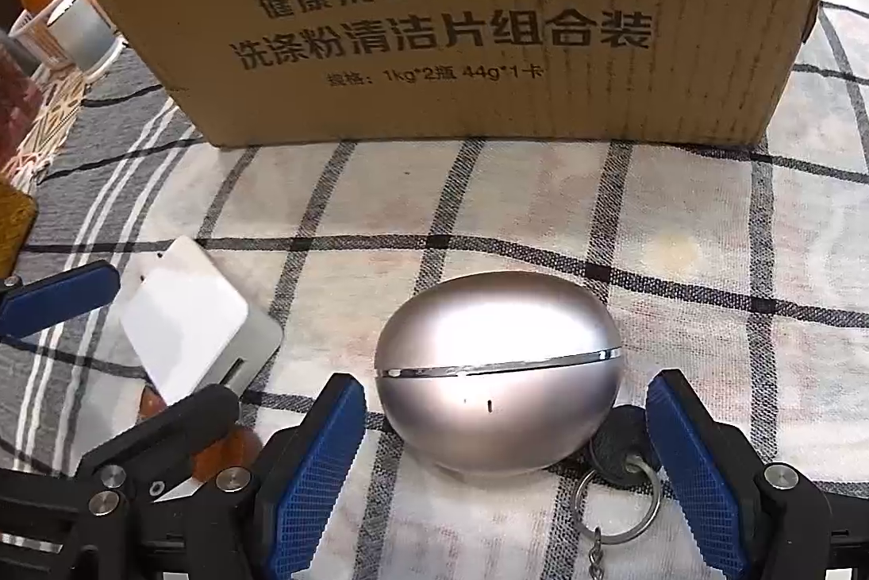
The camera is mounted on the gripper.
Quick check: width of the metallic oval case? around 6.0 cm
